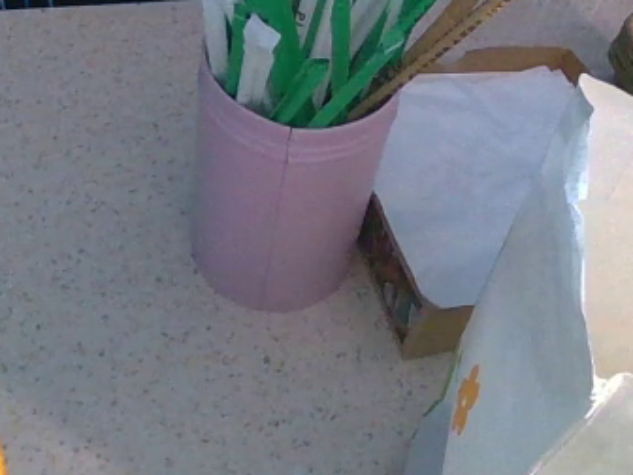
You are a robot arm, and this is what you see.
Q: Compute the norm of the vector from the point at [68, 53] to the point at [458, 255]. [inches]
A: A straight line from the point at [68, 53] to the point at [458, 255] would be 13.3in long.
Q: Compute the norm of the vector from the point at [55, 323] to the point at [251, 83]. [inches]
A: A straight line from the point at [55, 323] to the point at [251, 83] would be 7.9in long.
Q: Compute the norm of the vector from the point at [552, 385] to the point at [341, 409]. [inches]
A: A straight line from the point at [552, 385] to the point at [341, 409] would be 10.3in long.
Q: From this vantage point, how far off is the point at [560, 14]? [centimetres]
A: The range from the camera to the point at [560, 14] is 70.8cm.
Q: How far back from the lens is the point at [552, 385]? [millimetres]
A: The z-distance from the camera to the point at [552, 385] is 170mm.
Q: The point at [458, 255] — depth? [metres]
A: From the viewpoint of this photo, the point at [458, 255] is 0.463m away.
